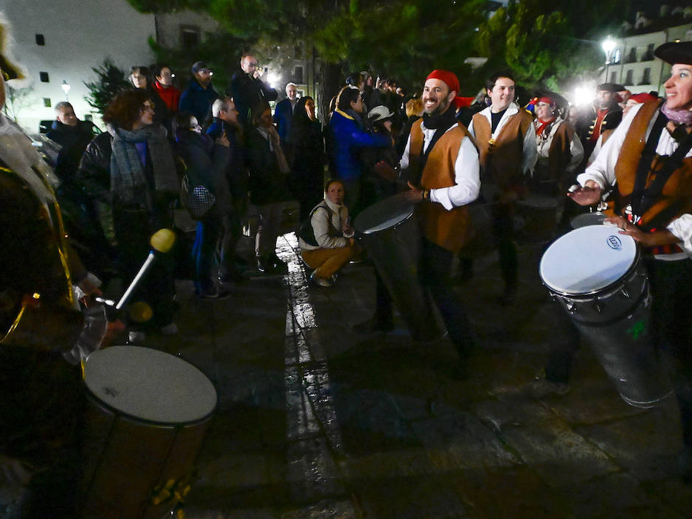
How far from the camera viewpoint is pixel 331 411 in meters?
3.26

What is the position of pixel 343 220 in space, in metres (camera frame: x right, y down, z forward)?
(-0.03, -0.43, 5.58)

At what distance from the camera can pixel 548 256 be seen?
268 centimetres

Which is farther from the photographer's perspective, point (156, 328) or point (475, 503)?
point (156, 328)

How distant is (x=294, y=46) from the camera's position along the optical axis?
612 inches

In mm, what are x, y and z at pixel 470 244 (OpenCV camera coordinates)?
(1037, -129, 4256)

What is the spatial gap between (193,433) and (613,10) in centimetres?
4741

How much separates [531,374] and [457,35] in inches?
555

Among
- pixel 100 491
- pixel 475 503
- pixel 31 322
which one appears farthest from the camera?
pixel 475 503

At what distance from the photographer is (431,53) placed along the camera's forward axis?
15.3 meters

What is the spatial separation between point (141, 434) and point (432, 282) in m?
2.23

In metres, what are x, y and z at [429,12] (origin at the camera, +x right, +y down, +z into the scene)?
(2.44, -7.27, 14.86)

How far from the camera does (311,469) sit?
275 cm

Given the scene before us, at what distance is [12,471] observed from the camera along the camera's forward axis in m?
1.74

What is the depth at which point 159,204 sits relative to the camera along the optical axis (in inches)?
162

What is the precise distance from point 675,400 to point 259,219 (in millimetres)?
4399

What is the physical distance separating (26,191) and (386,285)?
2.41 m

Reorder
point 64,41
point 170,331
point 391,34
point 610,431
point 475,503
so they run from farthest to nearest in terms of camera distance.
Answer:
point 64,41, point 391,34, point 170,331, point 610,431, point 475,503

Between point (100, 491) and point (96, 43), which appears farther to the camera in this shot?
point (96, 43)

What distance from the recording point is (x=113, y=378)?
6.26ft

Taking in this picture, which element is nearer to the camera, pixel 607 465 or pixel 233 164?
pixel 607 465

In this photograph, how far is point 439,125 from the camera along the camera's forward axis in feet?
10.9

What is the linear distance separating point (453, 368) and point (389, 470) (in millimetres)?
1071
